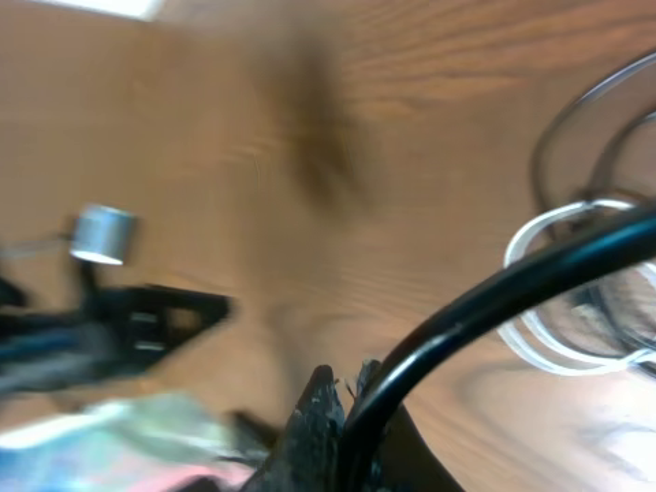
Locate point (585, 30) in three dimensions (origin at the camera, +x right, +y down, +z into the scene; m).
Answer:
(0.145, -0.121, 0.243)

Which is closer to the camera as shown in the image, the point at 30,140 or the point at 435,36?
the point at 435,36

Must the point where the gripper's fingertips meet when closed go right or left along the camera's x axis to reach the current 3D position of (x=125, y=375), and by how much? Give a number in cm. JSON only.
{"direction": "left", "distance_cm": 14.3}

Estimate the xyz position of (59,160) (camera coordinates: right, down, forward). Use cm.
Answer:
(-51.2, -16.3, 85.0)

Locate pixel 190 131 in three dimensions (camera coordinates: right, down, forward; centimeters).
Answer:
(-22.6, -18.9, 73.5)

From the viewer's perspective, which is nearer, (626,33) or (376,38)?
(626,33)

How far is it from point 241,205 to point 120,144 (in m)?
0.45

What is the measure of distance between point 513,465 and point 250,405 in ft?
1.41

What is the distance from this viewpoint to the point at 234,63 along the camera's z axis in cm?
58.9

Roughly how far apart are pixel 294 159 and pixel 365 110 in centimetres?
12.6

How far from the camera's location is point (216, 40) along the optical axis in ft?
2.05

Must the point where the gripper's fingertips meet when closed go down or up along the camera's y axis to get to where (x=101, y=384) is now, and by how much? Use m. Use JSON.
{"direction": "down", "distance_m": 0.062}

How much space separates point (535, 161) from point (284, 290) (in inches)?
13.39

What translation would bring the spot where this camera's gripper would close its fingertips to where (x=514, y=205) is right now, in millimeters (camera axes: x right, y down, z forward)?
(121, -61, 194)

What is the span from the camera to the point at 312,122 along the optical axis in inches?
18.08

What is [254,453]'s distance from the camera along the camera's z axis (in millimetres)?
621

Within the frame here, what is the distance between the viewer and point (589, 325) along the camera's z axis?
25.8cm

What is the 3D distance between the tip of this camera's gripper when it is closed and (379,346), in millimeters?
324

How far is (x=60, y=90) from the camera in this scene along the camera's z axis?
0.84 meters

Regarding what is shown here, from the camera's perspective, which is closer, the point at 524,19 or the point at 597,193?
the point at 597,193

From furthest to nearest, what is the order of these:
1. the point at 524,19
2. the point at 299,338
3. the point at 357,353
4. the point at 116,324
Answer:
1. the point at 299,338
2. the point at 357,353
3. the point at 116,324
4. the point at 524,19

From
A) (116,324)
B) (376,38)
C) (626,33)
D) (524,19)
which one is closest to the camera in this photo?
(626,33)

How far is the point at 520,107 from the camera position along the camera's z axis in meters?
0.28

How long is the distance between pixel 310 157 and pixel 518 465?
1.087 ft

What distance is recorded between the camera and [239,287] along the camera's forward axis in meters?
0.64

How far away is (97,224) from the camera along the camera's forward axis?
32.2 cm

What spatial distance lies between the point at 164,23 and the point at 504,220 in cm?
74.4
